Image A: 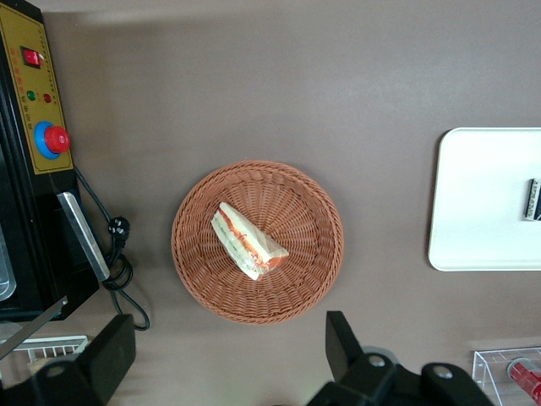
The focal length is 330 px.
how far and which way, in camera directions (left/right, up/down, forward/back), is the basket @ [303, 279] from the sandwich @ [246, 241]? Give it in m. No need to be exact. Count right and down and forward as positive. (0.10, 0.08, 0.09)
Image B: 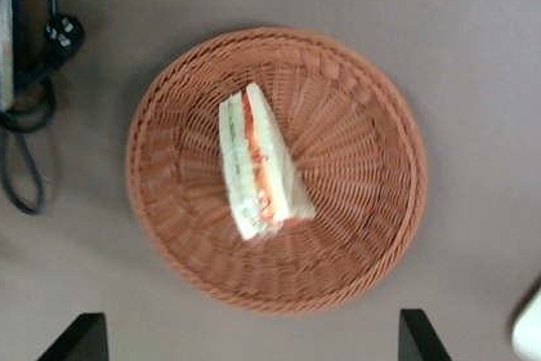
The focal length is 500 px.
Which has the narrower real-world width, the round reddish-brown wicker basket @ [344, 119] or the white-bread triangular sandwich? white-bread triangular sandwich
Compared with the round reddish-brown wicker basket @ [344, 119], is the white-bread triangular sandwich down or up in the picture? down
